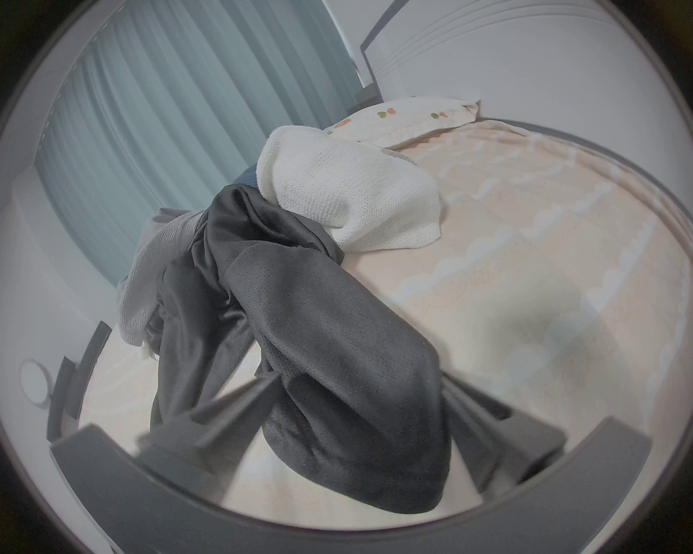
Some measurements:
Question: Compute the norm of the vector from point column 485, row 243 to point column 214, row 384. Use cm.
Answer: Roughly 23.2 centimeters.

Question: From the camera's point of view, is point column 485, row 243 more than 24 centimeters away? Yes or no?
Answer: No.

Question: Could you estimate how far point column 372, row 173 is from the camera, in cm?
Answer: Roughly 11.9 centimeters.

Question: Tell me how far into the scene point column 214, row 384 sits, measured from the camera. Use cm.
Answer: Roughly 11.9 centimeters.

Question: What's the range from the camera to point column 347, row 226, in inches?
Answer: Roughly 5.6 inches.

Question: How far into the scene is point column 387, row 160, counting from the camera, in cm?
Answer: Roughly 12.4 centimeters.

